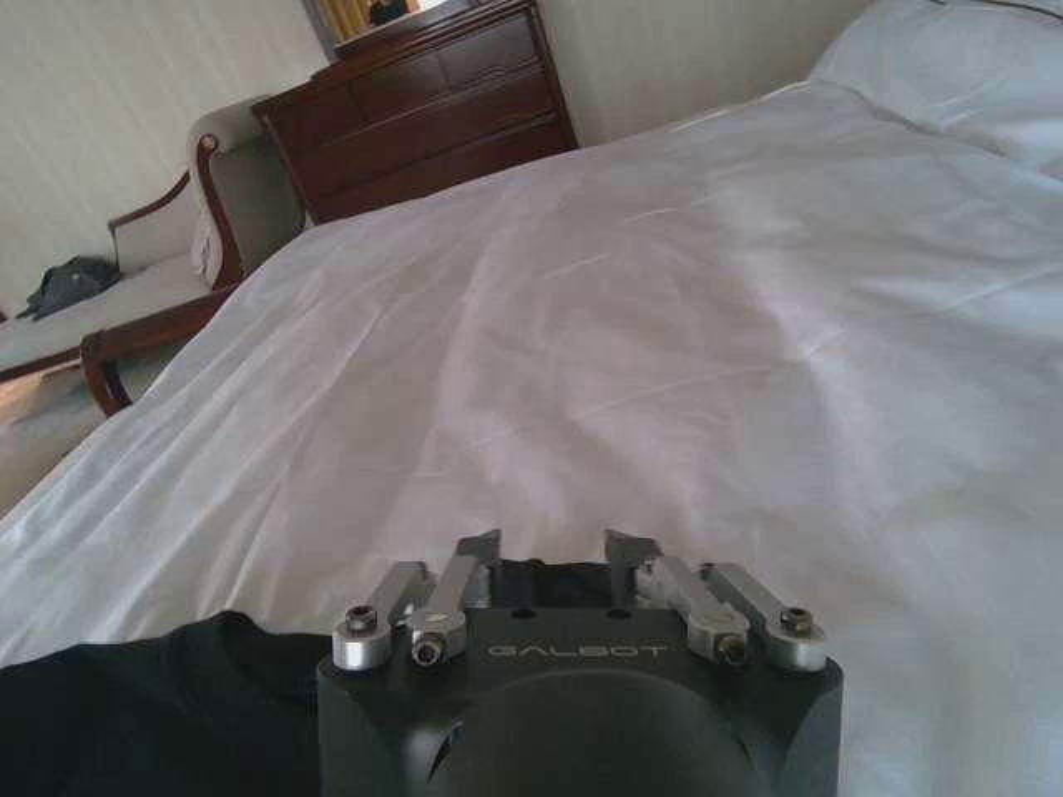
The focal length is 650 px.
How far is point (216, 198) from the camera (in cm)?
239.1
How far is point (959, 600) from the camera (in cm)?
24.9
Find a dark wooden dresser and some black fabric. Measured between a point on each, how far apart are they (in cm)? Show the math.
Dark wooden dresser: pixel (444, 98), depth ≈ 240.1 cm
Black fabric: pixel (201, 709), depth ≈ 31.4 cm
Difference in the image plane ≈ 128.9 cm
Depth difference = 240.1 - 31.4 = 208.7 cm
Distance = √(difference in the image plane² + depth difference²) = √(128.9² + 208.7²) = 245.3 cm
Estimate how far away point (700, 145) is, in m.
0.894
